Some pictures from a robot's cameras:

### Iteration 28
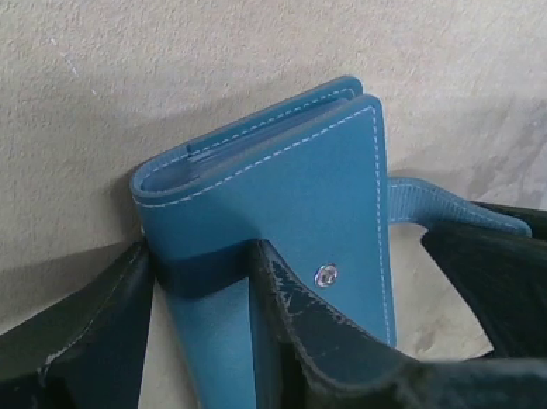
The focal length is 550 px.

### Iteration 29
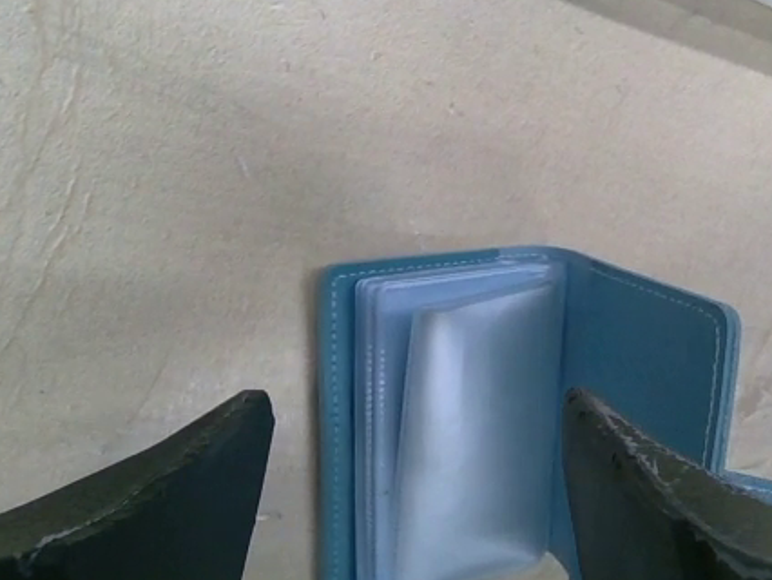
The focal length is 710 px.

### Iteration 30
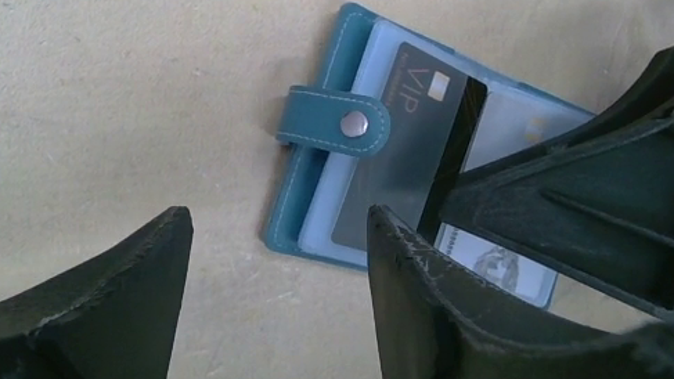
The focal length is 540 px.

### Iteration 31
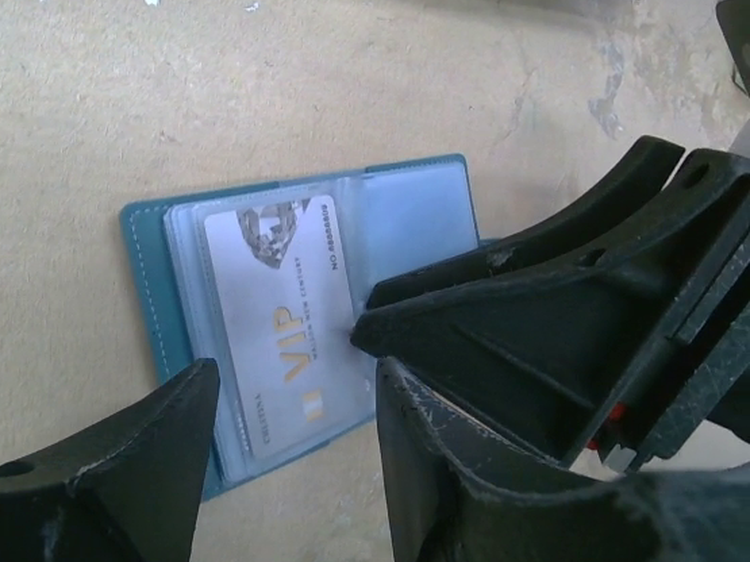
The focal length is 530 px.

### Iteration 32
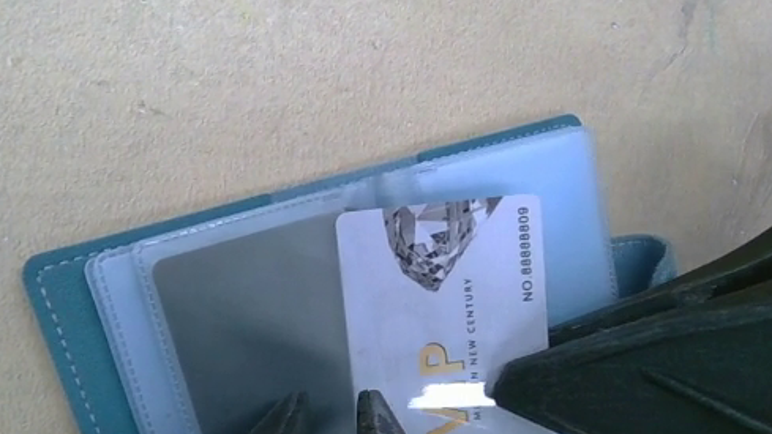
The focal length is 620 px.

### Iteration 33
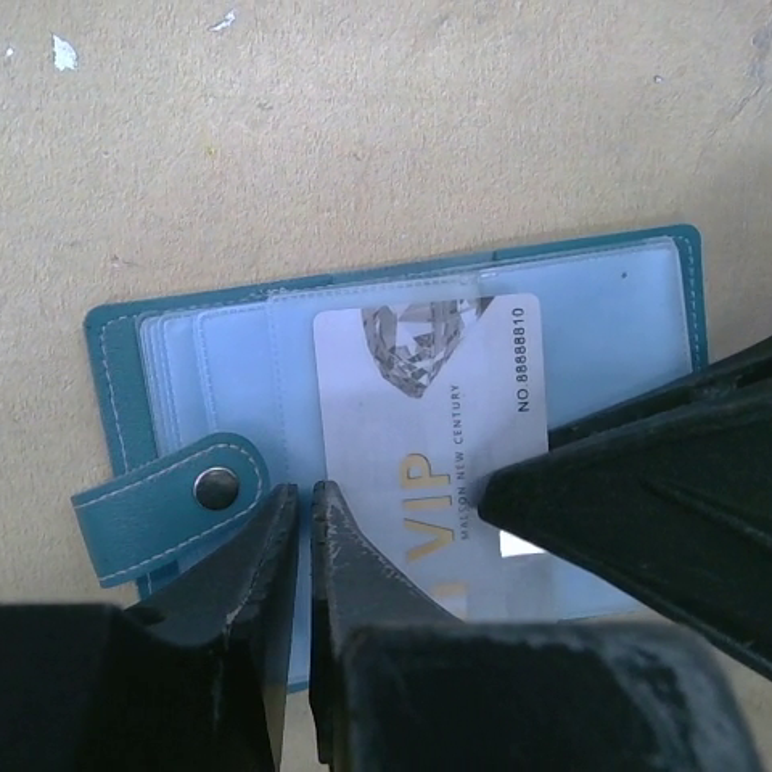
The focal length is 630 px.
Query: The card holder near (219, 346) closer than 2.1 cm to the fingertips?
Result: No
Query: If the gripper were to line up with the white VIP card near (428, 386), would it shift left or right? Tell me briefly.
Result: Hmm, right.
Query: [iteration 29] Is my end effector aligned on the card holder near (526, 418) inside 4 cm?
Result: No
